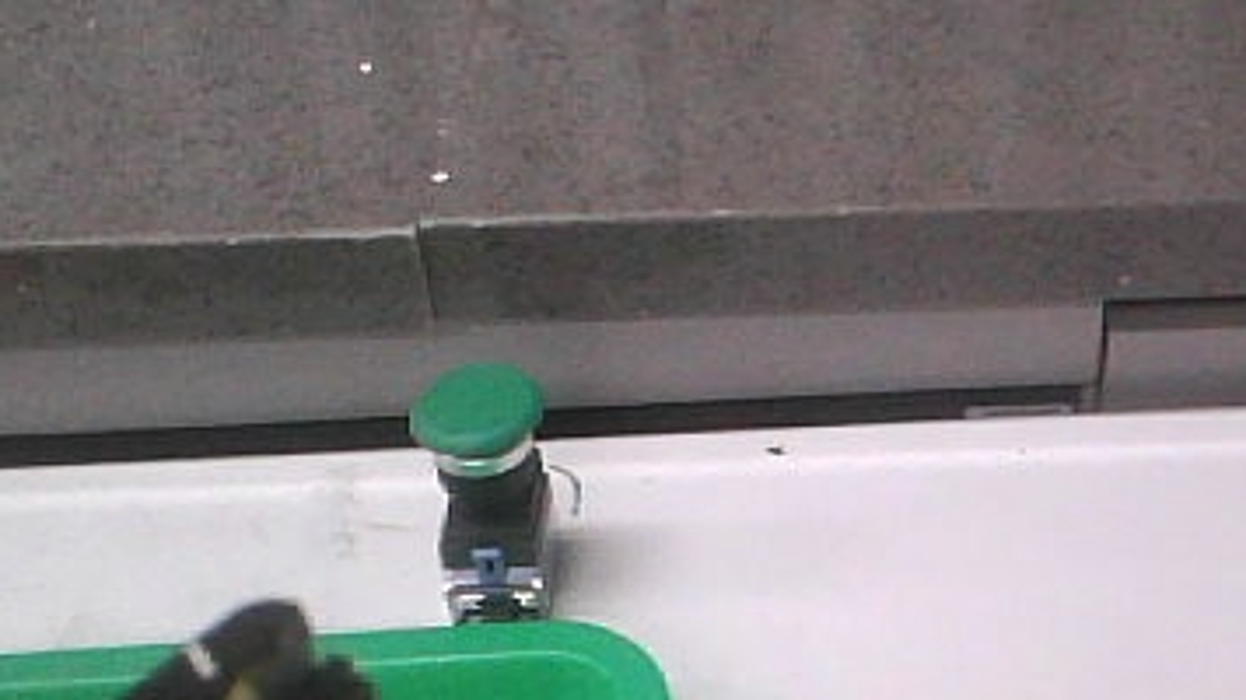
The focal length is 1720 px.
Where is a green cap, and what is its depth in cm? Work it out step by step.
Position in the image: (477, 411)
Endpoints: (411, 411), (540, 411)
Span in pixels = 540 - 411 = 129 px
Actual span ~ 3.8 cm
Distance = focal length * actual span / span in pixels = 1720 * 3.8 / 129 = 50.7 cm
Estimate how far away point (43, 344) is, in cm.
56.8
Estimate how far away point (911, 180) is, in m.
0.574
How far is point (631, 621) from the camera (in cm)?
53.6
